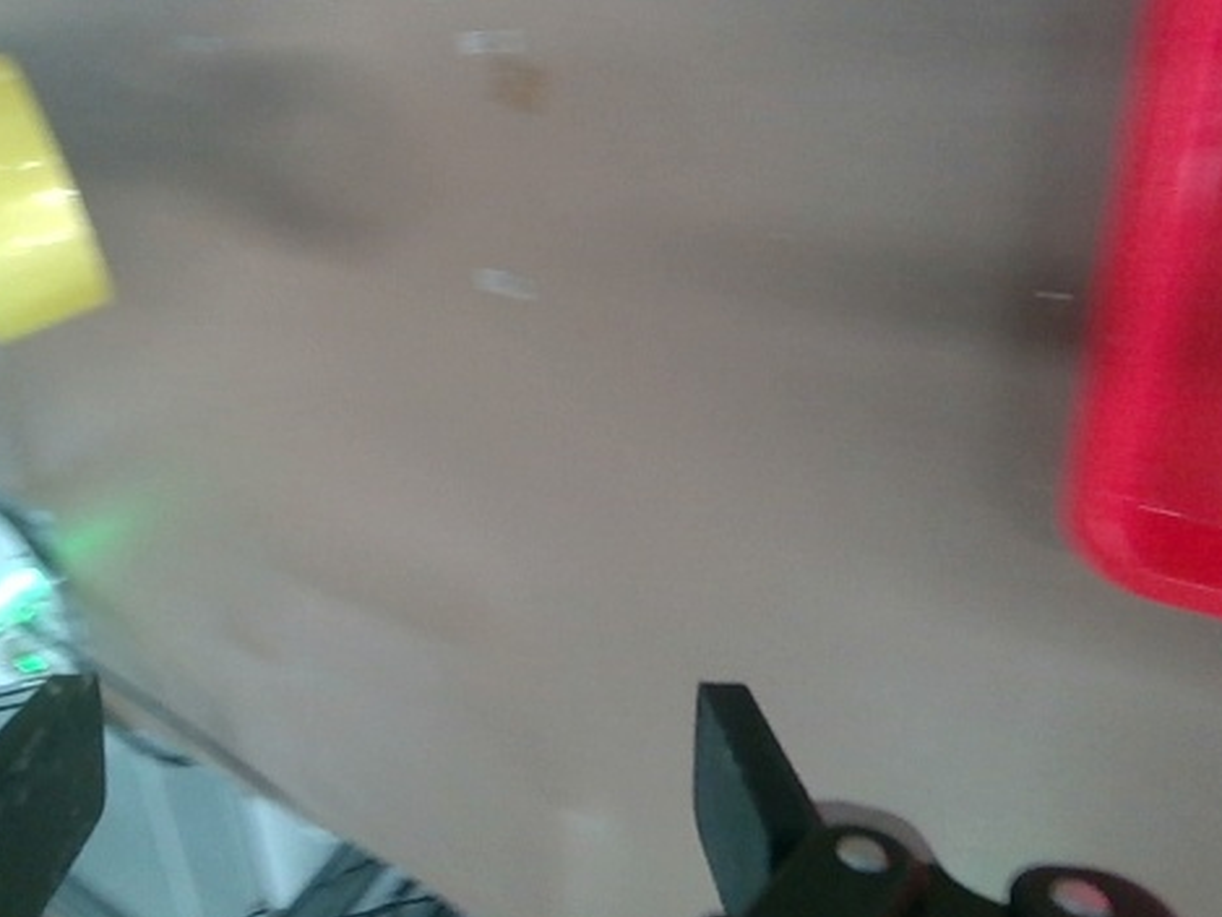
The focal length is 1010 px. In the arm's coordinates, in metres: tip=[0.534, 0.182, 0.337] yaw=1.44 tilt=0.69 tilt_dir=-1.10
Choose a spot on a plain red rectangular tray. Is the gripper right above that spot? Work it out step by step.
Plain red rectangular tray: pixel (1189, 441)
Where the gripper would land: (900, 156)
Offset right in the picture ≈ 0.127 m
Offset up in the picture ≈ -0.094 m
Picture right, in the arm's axes = (cos(yaw), sin(yaw)) = (cos(1.44), sin(1.44)) = (0.130, 0.991)
Picture up, in the arm's axes = (-sin(yaw), cos(yaw)) = (-0.991, 0.130)
Move = offset right × picture right + offset up × picture up = 0.127 × (0.130, 0.991) + (-0.094) × (-0.991, 0.130) = (0.110, 0.114) m
New position = tip + move = (0.534, 0.182) + (0.110, 0.114) = (0.644, 0.296) m
Length of the move = √(0.110² + 0.114²) = 0.158 m
Lined up (within 0.02 m)? 0.158 ≥ 0.02, so no
